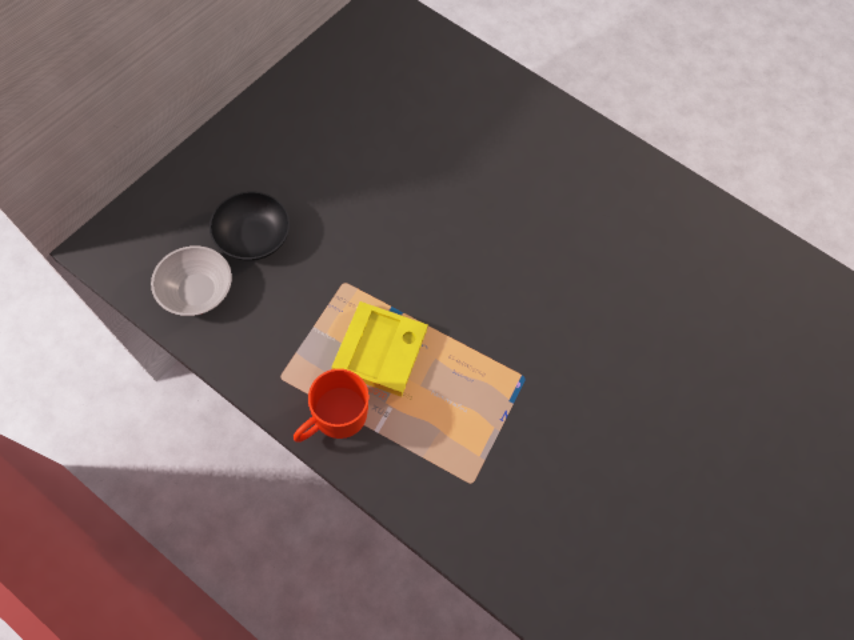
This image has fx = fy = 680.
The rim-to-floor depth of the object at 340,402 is 78mm.
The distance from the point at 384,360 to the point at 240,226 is 361mm.
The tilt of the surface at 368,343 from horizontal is 1 deg.
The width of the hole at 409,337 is 22mm.
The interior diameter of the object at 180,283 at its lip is 119mm.
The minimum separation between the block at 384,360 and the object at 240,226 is 165mm.
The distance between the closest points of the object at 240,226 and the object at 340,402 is 246mm.
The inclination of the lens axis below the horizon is 66 deg.
